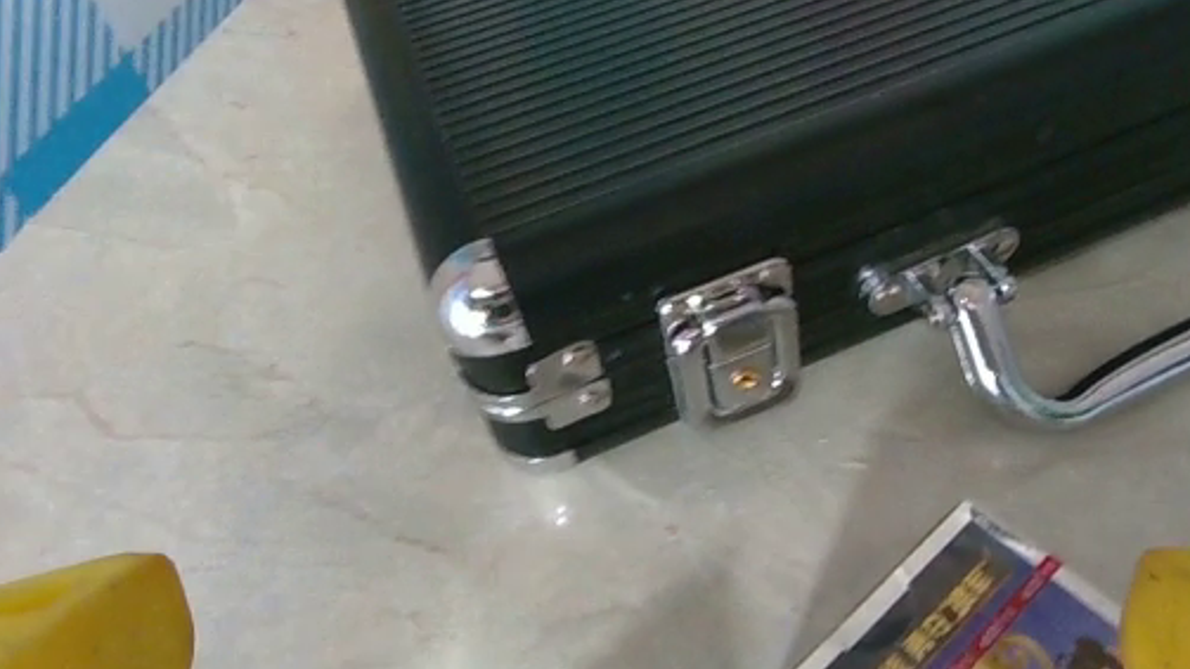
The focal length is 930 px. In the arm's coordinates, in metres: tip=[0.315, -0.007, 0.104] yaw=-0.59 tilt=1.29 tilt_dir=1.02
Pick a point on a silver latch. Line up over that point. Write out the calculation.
Silver latch: pixel (729, 329)
Where the gripper would land: below the picture
Gap right in the picture: about 0.011 m
Gap up in the picture: about 0.076 m
Picture right, in the arm's axes = (cos(yaw), sin(yaw)) = (cos(-0.59), sin(-0.59)) = (0.831, -0.556)
Picture up, in the arm's axes = (-sin(yaw), cos(yaw)) = (0.556, 0.831)
Move = gap right * picture right + gap up * picture up = 0.011 * (0.831, -0.556) + 0.076 * (0.556, 0.831) = (0.051, 0.057) m
New position = tip + move = (0.315, -0.007) + (0.051, 0.057) = (0.366, 0.050) m
Length of the move = sqrt(0.051^2 + 0.057^2) = 0.076 m
Lined up already (within 0.02 m)? 0.076 >= 0.02, so no
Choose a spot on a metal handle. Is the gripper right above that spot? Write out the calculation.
Metal handle: pixel (959, 289)
Where the gripper would land: below the picture
Gap right in the picture: about 0.058 m
Gap up in the picture: about 0.091 m
Picture right, in the arm's axes = (cos(yaw), sin(yaw)) = (cos(-0.59), sin(-0.59)) = (0.831, -0.556)
Picture up, in the arm's axes = (-sin(yaw), cos(yaw)) = (0.556, 0.831)
Move = gap right * picture right + gap up * picture up = 0.058 * (0.831, -0.556) + 0.091 * (0.556, 0.831) = (0.099, 0.043) m
New position = tip + move = (0.315, -0.007) + (0.099, 0.043) = (0.414, 0.036) m
Length of the move = sqrt(0.099^2 + 0.043^2) = 0.108 m
Lined up (within 0.02 m)? 0.108 >= 0.02, so no
